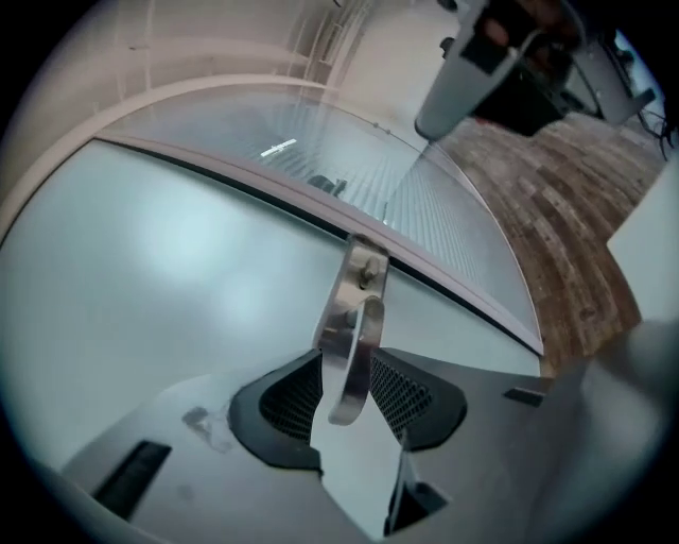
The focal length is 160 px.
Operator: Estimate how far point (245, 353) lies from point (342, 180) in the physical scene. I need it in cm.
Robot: 38.7 centimeters or so.
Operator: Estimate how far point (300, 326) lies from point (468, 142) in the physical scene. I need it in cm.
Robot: 298.0 centimeters or so.
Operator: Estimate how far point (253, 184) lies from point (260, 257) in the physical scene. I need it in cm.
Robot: 14.9 centimeters or so.
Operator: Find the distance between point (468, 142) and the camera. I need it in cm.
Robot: Estimated at 156.1 centimeters.
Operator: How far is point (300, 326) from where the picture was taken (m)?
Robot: I'd estimate 0.186 meters.
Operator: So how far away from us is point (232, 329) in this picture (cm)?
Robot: It's roughly 15.5 centimeters from the lens.
